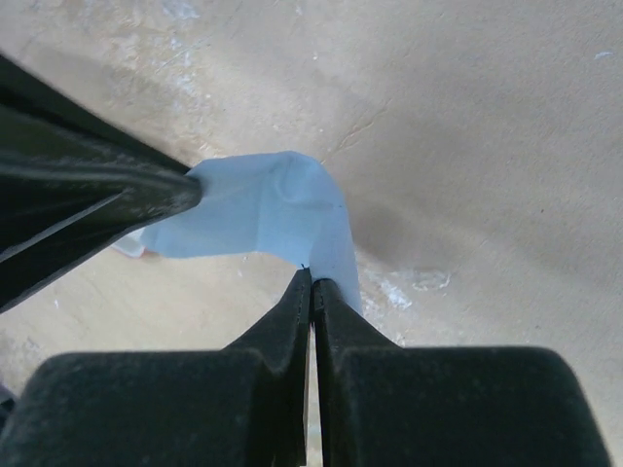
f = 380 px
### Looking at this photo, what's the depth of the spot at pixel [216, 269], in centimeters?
Around 27.5 cm.

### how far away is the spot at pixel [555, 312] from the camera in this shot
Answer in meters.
It's roughly 0.200 m from the lens.

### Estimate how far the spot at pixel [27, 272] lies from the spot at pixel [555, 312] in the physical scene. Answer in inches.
My estimate is 9.1 in.

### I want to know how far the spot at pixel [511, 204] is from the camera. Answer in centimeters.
19.8 cm or so.

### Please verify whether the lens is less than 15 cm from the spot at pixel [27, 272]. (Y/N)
Y

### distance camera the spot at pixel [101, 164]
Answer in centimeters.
That's 10.0 cm.

